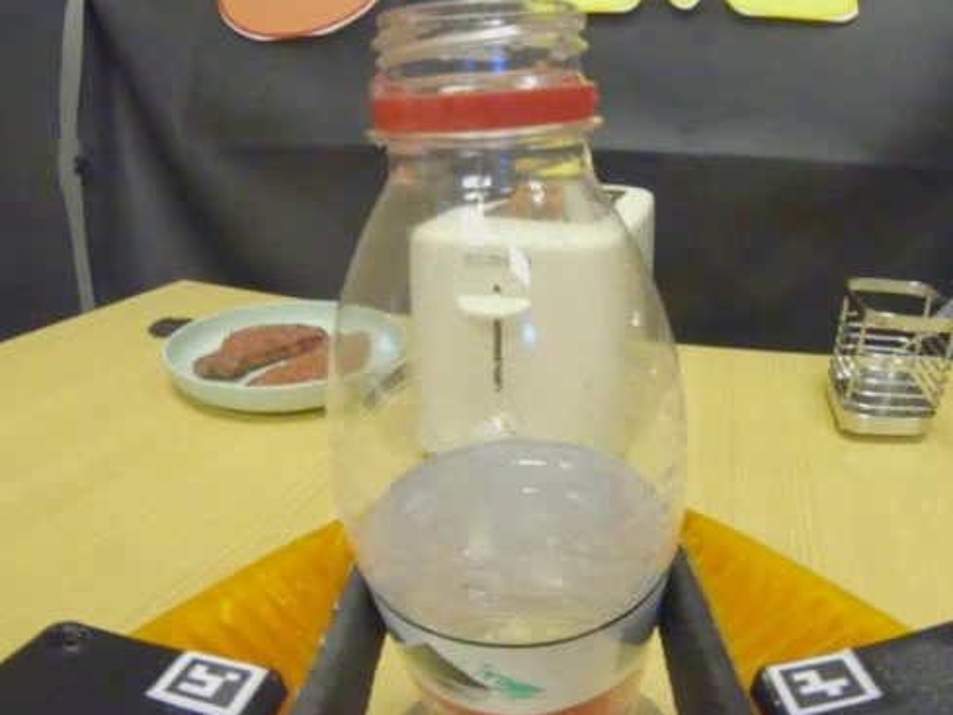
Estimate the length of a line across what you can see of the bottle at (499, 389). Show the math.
Real size ≈ 5.7 cm
Opposite edges: (329, 401), (678, 377)
Apparent size = √((678 - 329)² + (401 - 377)²) = 350 px
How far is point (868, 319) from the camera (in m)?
0.344
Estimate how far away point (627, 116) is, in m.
0.615
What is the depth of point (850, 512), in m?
0.285
